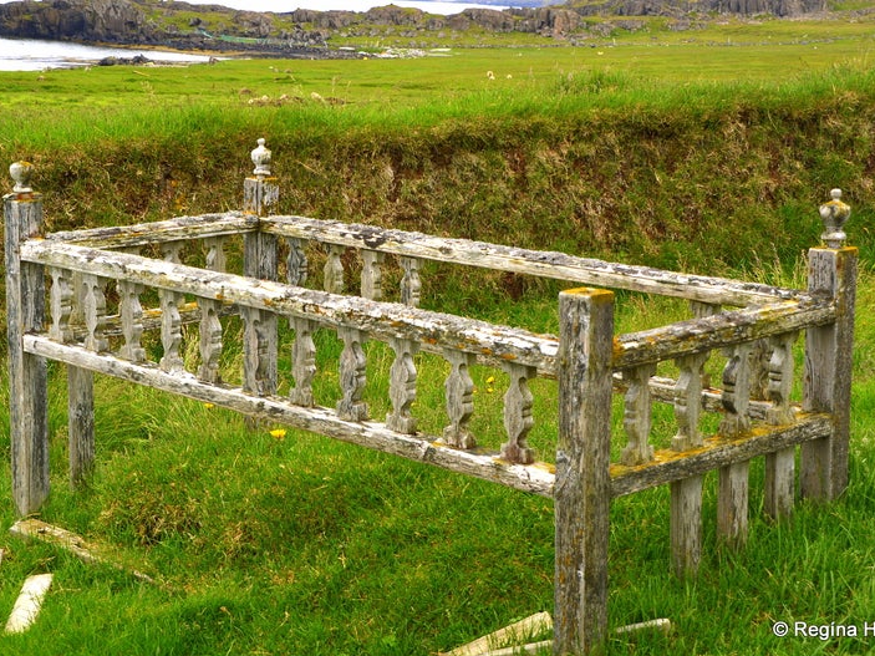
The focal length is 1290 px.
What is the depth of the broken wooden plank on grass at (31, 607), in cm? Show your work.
Edges: (41, 573), (16, 633)
True size ≈ 30.8 cm
Size in the image = √((41 − 16)² + (633 − 573)²) = 65 px
Depth = focal length × true size / size in the image = 1290 × 30.8 / 65 = 611.3 cm
